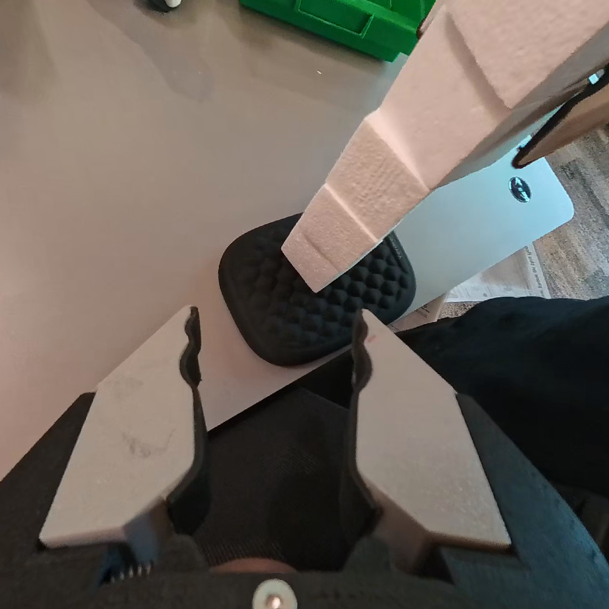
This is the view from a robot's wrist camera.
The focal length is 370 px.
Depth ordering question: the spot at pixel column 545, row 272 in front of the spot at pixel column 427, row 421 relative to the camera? no
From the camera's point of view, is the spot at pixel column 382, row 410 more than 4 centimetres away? yes
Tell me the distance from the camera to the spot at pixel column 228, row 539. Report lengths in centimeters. I'd estimate 23.6 centimetres.
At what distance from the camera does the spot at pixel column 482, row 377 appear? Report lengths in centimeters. I'd estimate 26.0 centimetres.
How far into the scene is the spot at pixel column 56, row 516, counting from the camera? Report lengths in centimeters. It's 5.7 centimetres away.
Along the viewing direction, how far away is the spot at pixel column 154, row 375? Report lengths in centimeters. Looks like 9.2 centimetres.
